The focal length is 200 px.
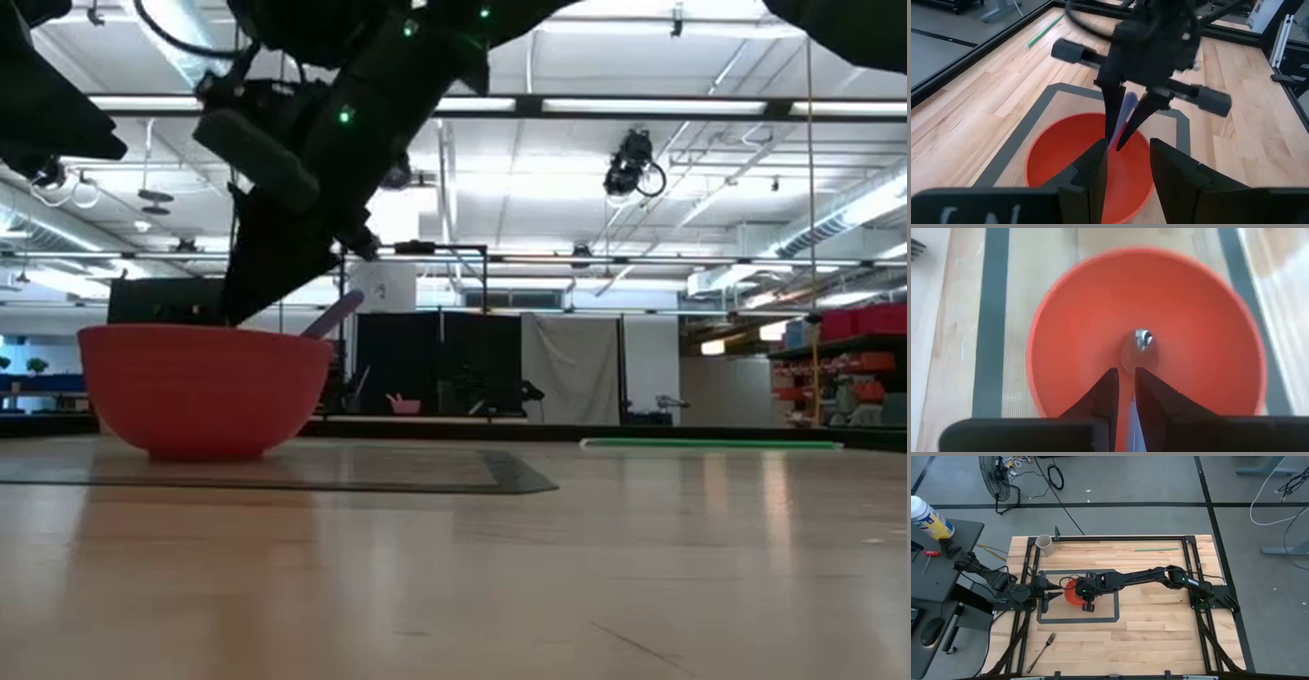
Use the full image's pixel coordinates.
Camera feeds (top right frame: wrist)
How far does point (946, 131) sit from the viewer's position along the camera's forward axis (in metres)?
0.33

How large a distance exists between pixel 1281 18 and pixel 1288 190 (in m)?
0.78

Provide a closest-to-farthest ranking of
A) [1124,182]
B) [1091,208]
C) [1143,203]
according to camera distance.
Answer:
[1091,208]
[1143,203]
[1124,182]

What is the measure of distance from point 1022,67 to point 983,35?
2292 mm

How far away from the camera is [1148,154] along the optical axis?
25.3 cm

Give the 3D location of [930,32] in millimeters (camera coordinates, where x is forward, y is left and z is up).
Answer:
(2165, 1970, 882)

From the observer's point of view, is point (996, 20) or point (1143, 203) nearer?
point (1143, 203)

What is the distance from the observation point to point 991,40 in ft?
1.66

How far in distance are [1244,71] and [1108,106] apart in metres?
0.50

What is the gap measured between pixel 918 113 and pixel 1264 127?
64.4 centimetres

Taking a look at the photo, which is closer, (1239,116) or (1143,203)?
(1143,203)

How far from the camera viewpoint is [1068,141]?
0.29 m

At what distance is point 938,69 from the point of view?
1763 mm

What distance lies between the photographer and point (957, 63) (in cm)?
42.4

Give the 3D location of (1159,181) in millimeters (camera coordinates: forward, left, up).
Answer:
(90, -21, -30)

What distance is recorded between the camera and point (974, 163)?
11.55 inches

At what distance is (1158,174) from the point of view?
9.1cm
